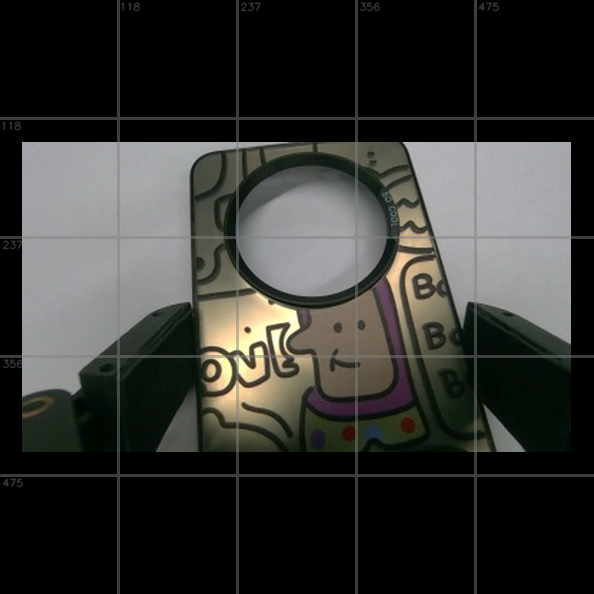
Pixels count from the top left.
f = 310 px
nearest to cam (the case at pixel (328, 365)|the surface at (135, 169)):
case at pixel (328, 365)
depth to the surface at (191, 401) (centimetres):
8.7
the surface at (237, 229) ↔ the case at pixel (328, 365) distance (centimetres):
5.8
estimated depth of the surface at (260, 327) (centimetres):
9.2
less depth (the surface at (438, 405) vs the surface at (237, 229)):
surface at (438, 405)
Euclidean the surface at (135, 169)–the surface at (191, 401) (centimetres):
9.1
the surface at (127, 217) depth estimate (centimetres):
11.3
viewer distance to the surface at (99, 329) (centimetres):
10.0
